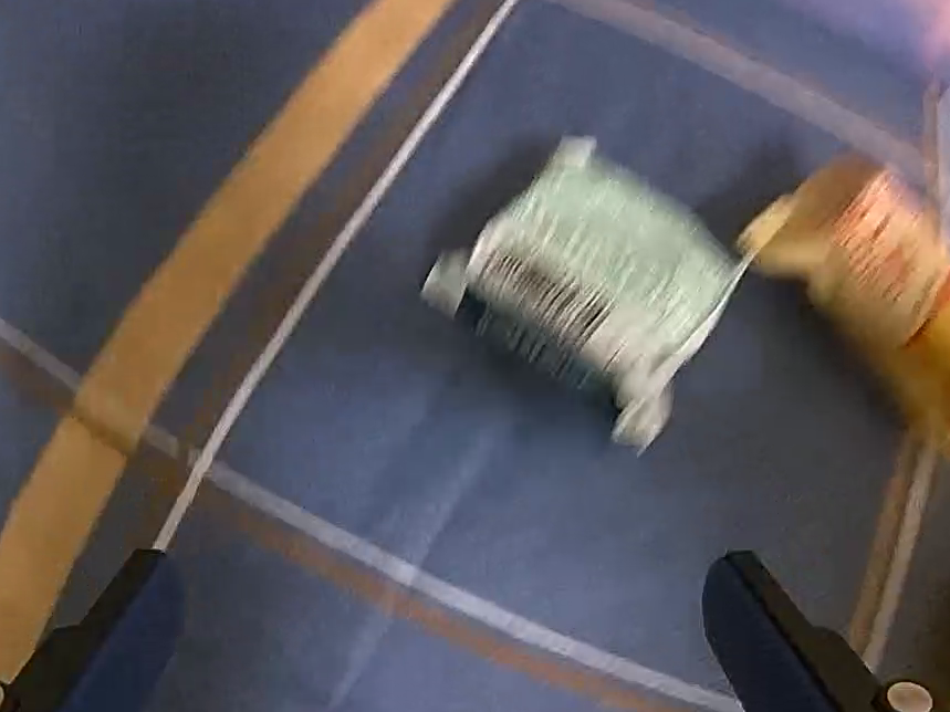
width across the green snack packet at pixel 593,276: 62 millimetres.
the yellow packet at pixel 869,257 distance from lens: 166 millimetres.
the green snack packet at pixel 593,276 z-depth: 165 millimetres.
